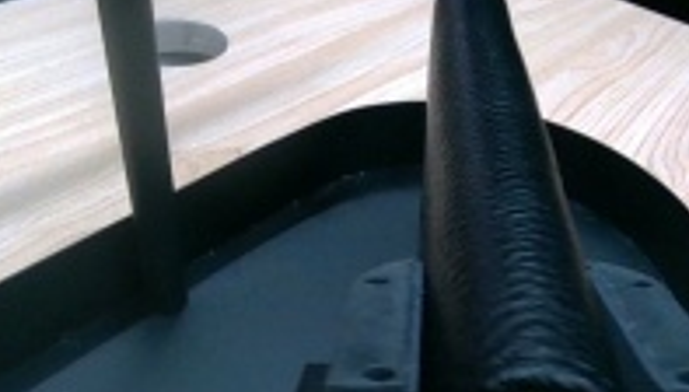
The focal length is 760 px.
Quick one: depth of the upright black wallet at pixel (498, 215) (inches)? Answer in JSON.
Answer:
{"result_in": 3.9}
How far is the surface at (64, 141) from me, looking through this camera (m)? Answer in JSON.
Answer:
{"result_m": 0.318}
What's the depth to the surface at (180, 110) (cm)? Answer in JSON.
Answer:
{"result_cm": 34.4}
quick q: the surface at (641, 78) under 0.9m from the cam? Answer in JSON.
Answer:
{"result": true}
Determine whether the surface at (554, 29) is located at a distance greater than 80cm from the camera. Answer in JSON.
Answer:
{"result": false}
